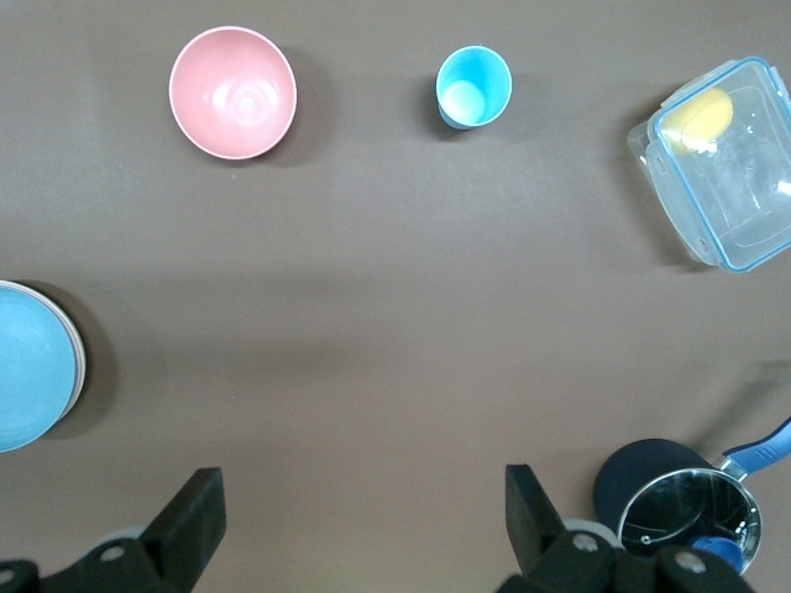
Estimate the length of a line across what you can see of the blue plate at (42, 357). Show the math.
Actual size ≈ 16.8 cm
Edge pixels: (42, 295), (42, 434)
Size in the image = 434 - 295 = 139 px
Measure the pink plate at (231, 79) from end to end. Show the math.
Actual size ≈ 13.8 cm
Edge pixels: (232, 26), (232, 158)
Size in the image = 158 - 26 = 132 px
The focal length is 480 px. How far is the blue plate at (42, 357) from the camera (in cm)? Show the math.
Depth = focal length * actual size / size in the image = 480 * 16.8 / 139 = 58.0 cm
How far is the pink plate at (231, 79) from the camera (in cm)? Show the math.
Depth = focal length * actual size / size in the image = 480 * 13.8 / 132 = 50.2 cm
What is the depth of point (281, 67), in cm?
52.7
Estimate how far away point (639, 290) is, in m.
0.60
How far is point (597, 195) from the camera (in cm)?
58.2
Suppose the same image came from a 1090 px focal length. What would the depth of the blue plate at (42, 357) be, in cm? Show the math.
Depth = focal length * actual size / size in the image = 1090 * 16.8 / 139 = 131.7 cm
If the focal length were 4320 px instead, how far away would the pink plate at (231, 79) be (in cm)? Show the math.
Depth = focal length * actual size / size in the image = 4320 * 13.8 / 132 = 451.6 cm
